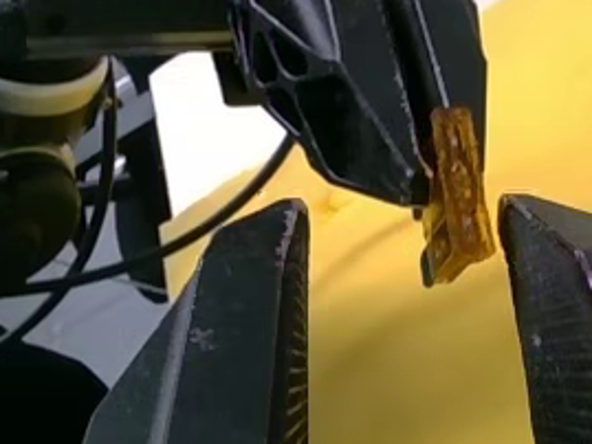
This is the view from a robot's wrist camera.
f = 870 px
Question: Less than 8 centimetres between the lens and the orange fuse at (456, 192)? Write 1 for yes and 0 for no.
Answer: 0

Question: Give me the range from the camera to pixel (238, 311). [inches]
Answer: 2.8 inches, roughly.

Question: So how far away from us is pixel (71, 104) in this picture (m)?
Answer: 0.299 metres.

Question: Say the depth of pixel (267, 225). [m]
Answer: I'd estimate 0.086 metres.

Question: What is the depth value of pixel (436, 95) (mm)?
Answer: Approximately 112 millimetres.

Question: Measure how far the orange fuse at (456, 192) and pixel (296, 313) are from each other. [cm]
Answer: 3.7 centimetres or so.

